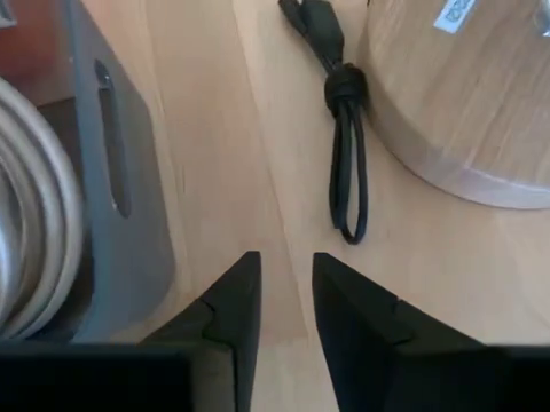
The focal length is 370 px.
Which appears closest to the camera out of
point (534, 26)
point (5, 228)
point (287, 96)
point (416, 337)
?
point (416, 337)

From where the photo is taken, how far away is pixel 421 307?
16.4 cm

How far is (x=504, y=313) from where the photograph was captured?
16.2 cm

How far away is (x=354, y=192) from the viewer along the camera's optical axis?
17.5 cm

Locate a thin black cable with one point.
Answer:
[347,137]

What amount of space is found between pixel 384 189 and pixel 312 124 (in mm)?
47

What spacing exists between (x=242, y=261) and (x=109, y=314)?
0.151 ft

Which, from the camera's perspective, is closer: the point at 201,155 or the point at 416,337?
the point at 416,337

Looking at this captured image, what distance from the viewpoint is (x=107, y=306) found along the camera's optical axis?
0.346ft

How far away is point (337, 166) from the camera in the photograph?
0.570ft

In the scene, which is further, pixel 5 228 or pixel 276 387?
pixel 276 387

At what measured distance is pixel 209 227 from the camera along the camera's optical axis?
0.583 feet

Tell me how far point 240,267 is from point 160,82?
0.141 m

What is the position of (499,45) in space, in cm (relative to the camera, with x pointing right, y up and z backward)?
(8.7, 6.3, -14.9)

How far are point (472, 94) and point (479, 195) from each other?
41 millimetres

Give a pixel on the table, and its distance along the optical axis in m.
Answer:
[224,137], 0.186 m

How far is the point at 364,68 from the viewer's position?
16.7 cm

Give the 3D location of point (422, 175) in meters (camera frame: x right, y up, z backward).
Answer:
(0.065, 0.014, -0.169)

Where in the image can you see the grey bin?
[125, 172]

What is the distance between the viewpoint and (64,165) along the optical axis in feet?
0.450
